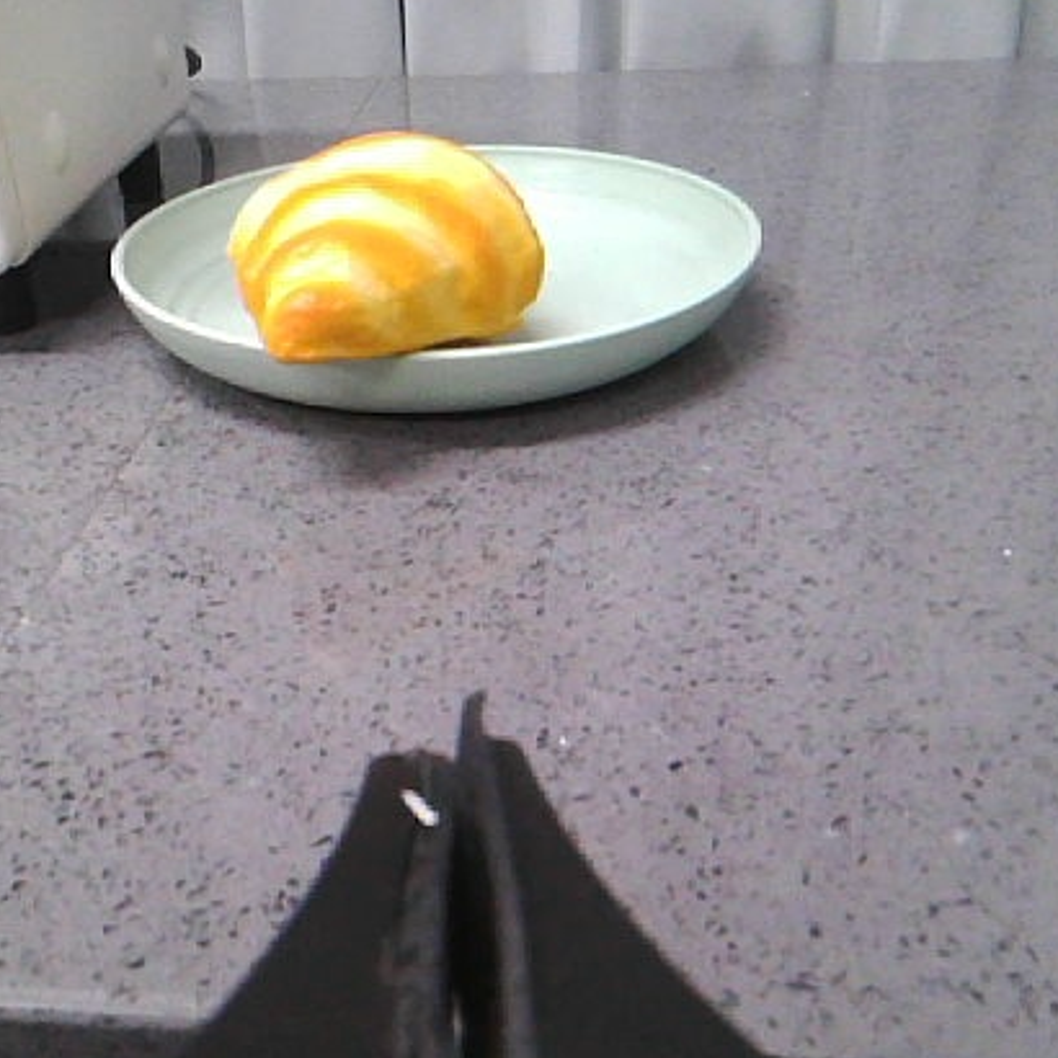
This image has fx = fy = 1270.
Question: is the bread over 200 mm wide
Answer: no

Question: Say how far the green plate at [641, 272] is from the bread at [385, 249]. I need it in millimeters. Answer in a sentence.
Answer: A straight line from the green plate to the bread would be 136 mm long.

Question: Which of the green plate and the bread is the camera farther from? Answer in a sentence.
Answer: Of the green plate and the bread, the more distant from the viewpoint is the green plate.

